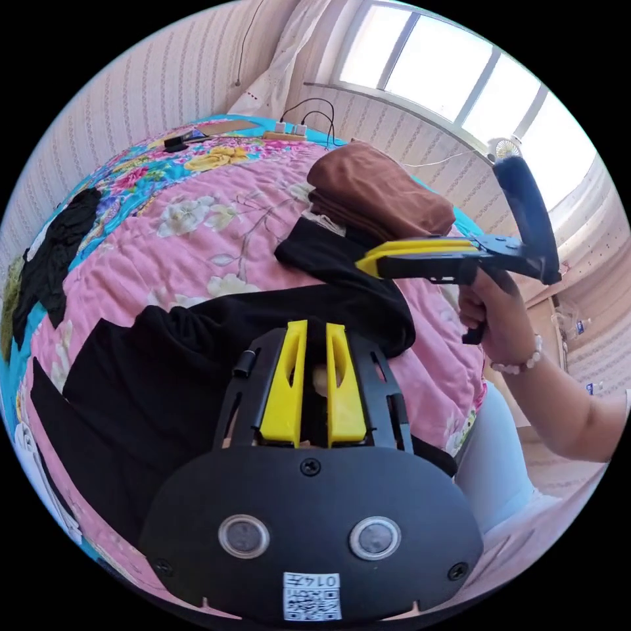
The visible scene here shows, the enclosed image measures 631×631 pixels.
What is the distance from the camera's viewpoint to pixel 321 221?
33.5cm

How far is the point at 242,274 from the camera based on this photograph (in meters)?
0.260

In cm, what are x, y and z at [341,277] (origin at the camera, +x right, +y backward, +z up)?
(3.7, -27.2, 6.8)

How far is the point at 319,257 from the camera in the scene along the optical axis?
0.946 feet

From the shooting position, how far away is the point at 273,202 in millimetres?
329

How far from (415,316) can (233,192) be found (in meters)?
0.448

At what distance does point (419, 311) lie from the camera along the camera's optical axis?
301mm

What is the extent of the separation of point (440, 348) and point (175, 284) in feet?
1.451

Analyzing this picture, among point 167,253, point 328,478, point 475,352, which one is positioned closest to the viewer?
point 328,478

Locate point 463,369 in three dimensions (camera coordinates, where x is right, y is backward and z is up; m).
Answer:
(0.272, -0.275, -0.087)

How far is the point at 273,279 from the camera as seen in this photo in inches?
10.50

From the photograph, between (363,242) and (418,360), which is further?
(363,242)

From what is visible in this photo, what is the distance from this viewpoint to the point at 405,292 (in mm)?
312

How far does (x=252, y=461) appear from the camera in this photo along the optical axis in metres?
0.046

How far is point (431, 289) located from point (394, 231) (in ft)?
0.470

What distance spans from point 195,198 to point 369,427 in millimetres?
471

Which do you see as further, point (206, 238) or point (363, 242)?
point (363, 242)

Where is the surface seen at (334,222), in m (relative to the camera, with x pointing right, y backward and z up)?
(0.035, -0.343, 0.201)

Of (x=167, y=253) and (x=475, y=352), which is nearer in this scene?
(x=167, y=253)

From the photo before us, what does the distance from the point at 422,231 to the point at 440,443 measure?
36.7 cm

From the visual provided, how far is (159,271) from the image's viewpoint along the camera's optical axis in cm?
22.3

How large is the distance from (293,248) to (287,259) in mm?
24

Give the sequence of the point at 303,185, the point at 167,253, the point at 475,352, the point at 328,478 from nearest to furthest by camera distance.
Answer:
the point at 328,478, the point at 167,253, the point at 475,352, the point at 303,185
